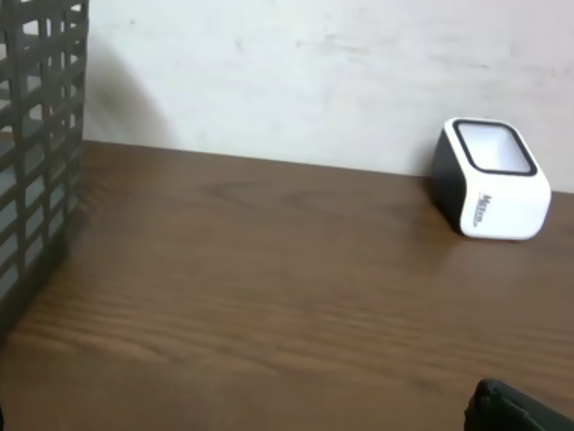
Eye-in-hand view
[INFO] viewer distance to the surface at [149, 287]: 374 mm
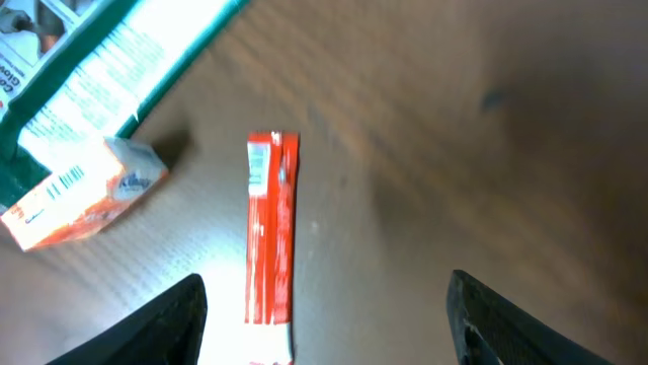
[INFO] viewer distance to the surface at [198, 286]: 90 mm
